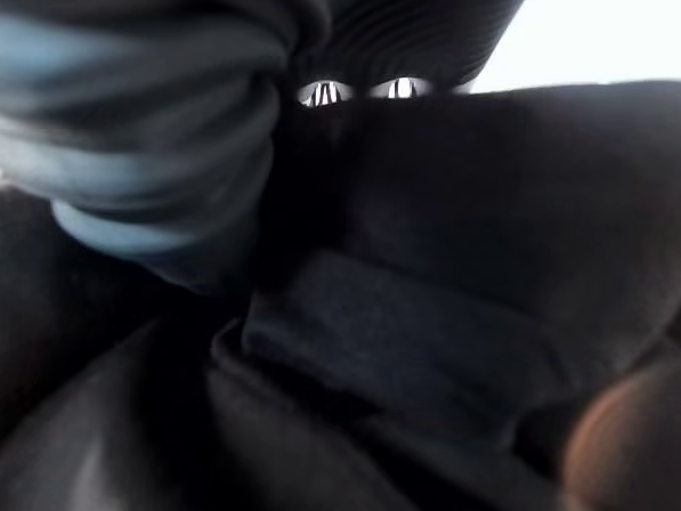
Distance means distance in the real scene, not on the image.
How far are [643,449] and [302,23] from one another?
9.0 centimetres

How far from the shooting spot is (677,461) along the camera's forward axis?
6.3cm

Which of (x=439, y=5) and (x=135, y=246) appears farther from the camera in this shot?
(x=439, y=5)

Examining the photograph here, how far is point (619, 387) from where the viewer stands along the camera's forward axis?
0.068 metres

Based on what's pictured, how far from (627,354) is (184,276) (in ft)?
0.267

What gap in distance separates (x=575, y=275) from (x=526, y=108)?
0.097 ft

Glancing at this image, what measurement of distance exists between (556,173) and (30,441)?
101 millimetres

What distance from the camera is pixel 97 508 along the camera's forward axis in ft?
0.205

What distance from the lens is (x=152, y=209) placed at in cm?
5.7

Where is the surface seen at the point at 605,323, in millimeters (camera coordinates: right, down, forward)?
(49, 13, 69)

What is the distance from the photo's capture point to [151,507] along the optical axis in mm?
61

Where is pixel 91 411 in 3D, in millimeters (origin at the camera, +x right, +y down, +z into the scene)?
(-42, 26, 58)

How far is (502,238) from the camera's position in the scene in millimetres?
62

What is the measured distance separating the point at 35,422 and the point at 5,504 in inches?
0.67

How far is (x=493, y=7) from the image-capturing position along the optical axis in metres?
0.108

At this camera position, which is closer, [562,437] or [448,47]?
[562,437]

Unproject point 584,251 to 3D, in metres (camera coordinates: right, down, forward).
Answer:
(0.041, -0.001, 0.063)

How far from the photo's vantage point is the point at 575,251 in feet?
0.203

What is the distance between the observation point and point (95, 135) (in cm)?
7.2

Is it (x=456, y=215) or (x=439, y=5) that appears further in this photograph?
(x=439, y=5)
